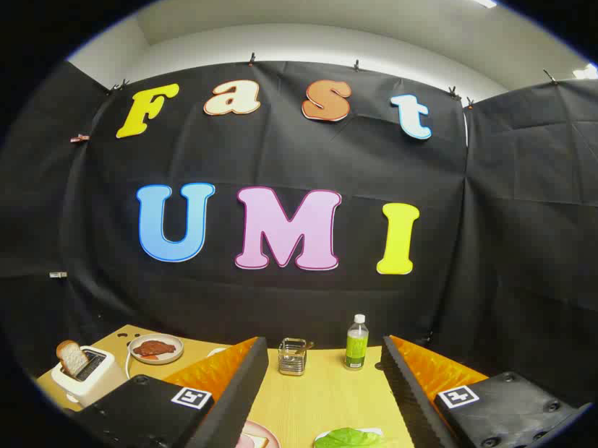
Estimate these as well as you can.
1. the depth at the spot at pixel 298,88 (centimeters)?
88.4 cm.
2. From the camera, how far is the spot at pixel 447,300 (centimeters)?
85.9 cm.
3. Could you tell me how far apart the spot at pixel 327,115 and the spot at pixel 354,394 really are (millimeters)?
1115 mm.
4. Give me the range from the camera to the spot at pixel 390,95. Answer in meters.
0.933 m.
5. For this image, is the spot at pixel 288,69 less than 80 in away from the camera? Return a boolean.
True
